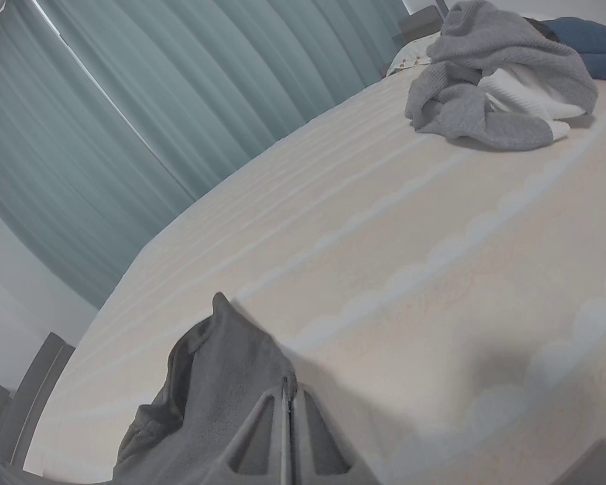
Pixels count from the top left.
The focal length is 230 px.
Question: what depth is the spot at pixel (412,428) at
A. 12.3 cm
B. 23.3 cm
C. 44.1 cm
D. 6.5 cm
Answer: D. 6.5 cm

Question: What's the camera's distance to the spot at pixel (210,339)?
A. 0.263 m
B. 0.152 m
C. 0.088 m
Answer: B. 0.152 m

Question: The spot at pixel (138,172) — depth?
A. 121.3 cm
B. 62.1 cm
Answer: A. 121.3 cm

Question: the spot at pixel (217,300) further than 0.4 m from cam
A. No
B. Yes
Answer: A. No

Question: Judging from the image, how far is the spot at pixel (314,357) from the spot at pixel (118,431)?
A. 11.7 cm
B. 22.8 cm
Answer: B. 22.8 cm

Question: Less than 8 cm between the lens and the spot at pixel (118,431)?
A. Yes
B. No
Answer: B. No

